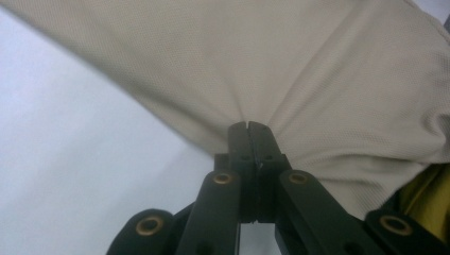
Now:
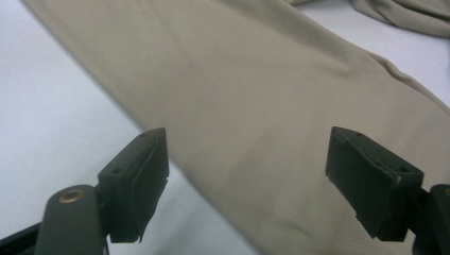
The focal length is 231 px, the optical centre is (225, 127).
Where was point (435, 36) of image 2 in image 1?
out of view
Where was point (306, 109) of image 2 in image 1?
[256, 35]
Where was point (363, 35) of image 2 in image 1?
out of view
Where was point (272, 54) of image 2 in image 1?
out of view
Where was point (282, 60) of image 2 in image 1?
out of view
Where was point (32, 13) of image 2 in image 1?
out of view
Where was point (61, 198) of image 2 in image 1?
on the gripper
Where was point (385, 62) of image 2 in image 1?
out of view
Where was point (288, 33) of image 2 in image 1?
out of view
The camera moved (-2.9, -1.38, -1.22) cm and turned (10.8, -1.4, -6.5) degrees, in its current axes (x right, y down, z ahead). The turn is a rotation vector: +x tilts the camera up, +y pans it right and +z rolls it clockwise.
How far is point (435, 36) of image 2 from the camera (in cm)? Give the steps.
Match in image 1: out of view, so can't triangulate
Estimated depth: about 21.7 cm
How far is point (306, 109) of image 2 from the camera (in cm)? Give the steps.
Match in image 1: (256, 35)
Lens distortion: small
Without the rotation = (256, 35) rotated by (-10.8, 1.4, 6.5) degrees = (267, 86)
Disparity in x = 267 - 306 = -39 px
Pixels from centre = 267 - 225 = 42 px
Depth = (focal length * move right - pixels from centre * move ahead) / disparity = (231 * (-2.9) - 42 * (-1.22)) / (-39) = (-669.9 - (-51.24)) / (-39) = -618.66 / (-39) = 15.9 cm
